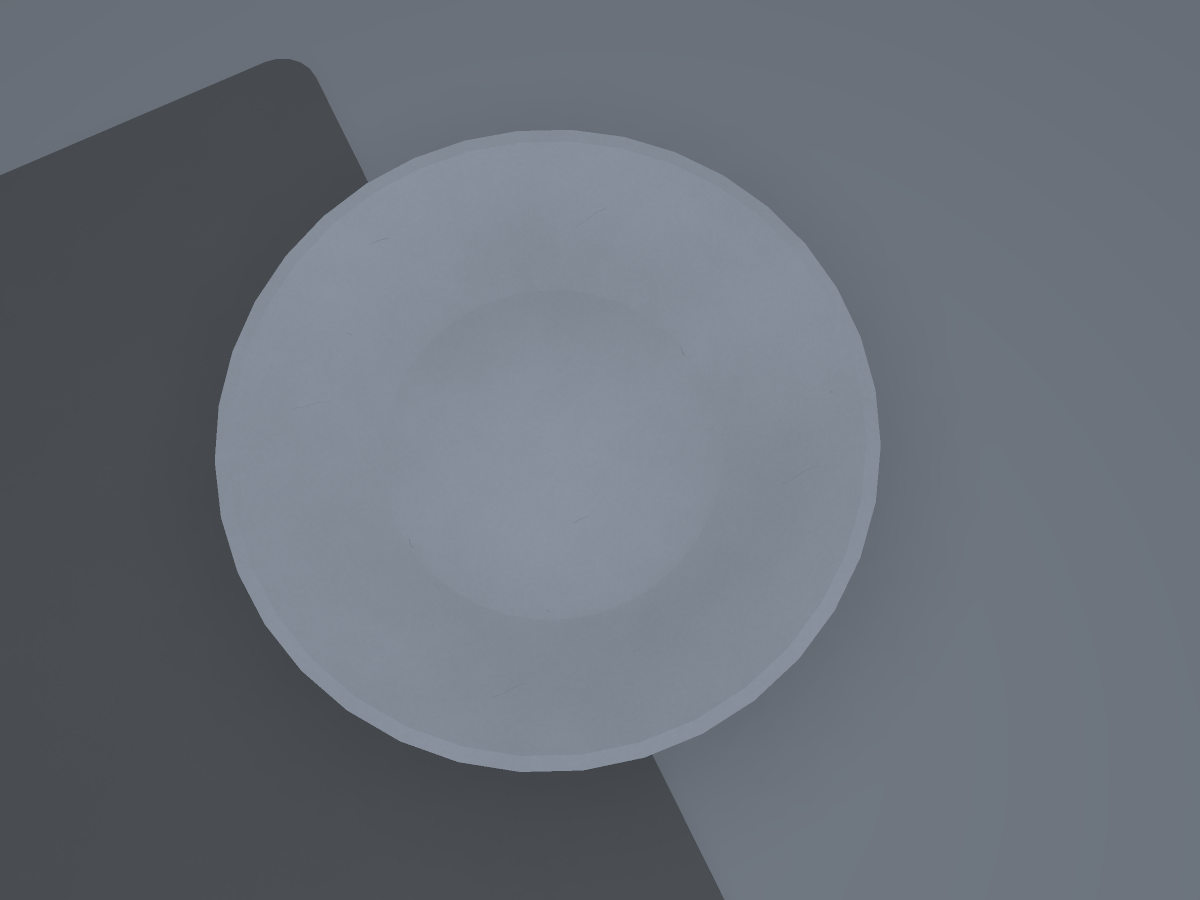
Find the depth of the plate near (547, 450). [centimeters] 23.6cm
Tell me how far it is between pixel (162, 311) and the plate near (547, 450). [centimeters] 10.1cm
What is the depth value of pixel (490, 610)? [centimeters] 22.7cm
Pixel (162, 311) — depth? [centimeters] 24.9cm
depth check: pixel (332, 214) vs pixel (365, 93), which is farther pixel (365, 93)
Which is at less depth: pixel (400, 738) or pixel (601, 58)? pixel (400, 738)
what is distance between pixel (332, 214) and pixel (265, 1)
[centimeters] 8.3cm
